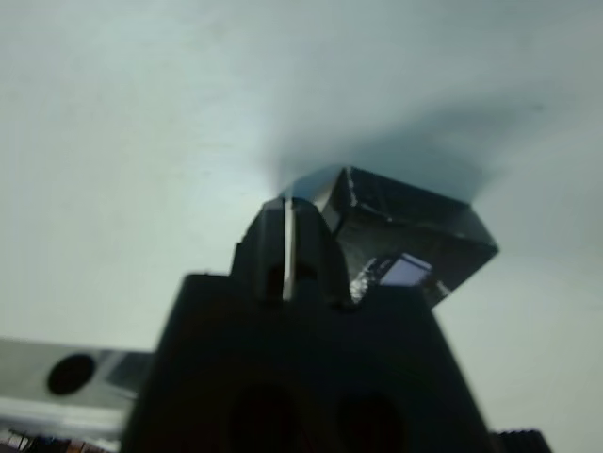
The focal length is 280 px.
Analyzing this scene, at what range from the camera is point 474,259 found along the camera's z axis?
0.330 ft

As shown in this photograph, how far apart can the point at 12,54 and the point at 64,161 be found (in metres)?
0.042

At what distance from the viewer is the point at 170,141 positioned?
0.106m

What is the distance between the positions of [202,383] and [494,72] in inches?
4.33

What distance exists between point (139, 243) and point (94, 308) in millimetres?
88

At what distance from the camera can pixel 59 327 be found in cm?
21.3

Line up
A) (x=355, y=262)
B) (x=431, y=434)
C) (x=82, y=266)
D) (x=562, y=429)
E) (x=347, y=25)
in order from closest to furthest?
(x=431, y=434) < (x=347, y=25) < (x=355, y=262) < (x=82, y=266) < (x=562, y=429)

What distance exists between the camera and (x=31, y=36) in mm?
84

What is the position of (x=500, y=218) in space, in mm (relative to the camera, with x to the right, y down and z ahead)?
(89, -4, 115)

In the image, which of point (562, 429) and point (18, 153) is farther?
point (562, 429)

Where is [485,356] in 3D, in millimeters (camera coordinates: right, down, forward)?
(135, 87, 187)

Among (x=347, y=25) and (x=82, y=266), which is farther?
(x=82, y=266)

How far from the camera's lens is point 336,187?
10.8 centimetres

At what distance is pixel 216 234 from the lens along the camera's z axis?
13.9 cm

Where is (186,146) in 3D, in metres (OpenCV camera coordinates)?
(-0.039, -0.031, 0.107)

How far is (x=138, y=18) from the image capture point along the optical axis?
0.079 m

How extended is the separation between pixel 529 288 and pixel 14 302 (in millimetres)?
326

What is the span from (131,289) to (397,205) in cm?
16.4

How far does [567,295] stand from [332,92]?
165 millimetres

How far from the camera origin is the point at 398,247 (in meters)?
0.100

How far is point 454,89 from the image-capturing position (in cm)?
8.6

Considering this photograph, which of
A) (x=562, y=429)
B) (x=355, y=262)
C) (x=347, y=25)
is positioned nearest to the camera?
(x=347, y=25)
